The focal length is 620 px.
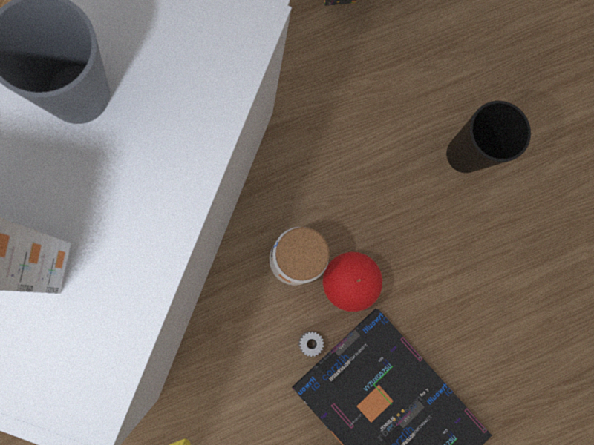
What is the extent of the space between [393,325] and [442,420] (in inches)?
4.85

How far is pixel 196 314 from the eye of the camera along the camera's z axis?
734 millimetres

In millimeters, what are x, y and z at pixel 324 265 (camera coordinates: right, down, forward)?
(29, 46, 654)

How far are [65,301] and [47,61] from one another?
0.17 metres

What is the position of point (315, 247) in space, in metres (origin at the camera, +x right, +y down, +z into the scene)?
(0.020, 0.026, 0.656)

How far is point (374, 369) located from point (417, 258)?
146mm

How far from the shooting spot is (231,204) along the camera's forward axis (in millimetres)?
677

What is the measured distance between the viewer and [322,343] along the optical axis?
2.360ft

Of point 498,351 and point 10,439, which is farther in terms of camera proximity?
point 498,351

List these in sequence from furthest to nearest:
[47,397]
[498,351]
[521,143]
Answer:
[498,351] → [521,143] → [47,397]

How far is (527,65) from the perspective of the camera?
81.5cm

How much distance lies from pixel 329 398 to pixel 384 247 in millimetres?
193

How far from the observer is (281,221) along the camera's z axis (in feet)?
2.48

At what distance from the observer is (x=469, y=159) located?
71.9 cm

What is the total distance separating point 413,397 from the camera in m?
0.73

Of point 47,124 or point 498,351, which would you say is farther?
point 498,351

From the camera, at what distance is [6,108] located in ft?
1.53

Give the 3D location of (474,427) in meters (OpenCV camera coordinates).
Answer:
(0.209, 0.243, 0.734)

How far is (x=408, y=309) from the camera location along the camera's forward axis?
29.84 inches

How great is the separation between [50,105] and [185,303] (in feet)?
0.82

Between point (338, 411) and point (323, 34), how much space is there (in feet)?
1.53

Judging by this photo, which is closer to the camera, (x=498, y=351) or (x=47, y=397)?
(x=47, y=397)

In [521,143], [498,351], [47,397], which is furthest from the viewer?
[498,351]
